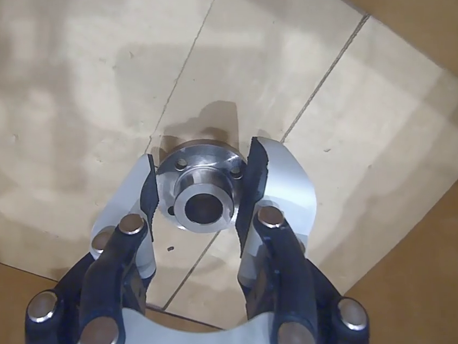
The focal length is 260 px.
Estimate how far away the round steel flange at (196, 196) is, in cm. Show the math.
Real size ≈ 4.5 cm
Opposite edges: (192, 231), (204, 140)
Size in pixels = √((204 − 192)² + (231 − 140)²) = 92 px
Distance = focal length × real size / size in pixels = 260 × 4.5 / 92 = 12.7 cm
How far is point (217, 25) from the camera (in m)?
0.109
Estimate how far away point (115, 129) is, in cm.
12.8
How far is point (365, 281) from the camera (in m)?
0.177
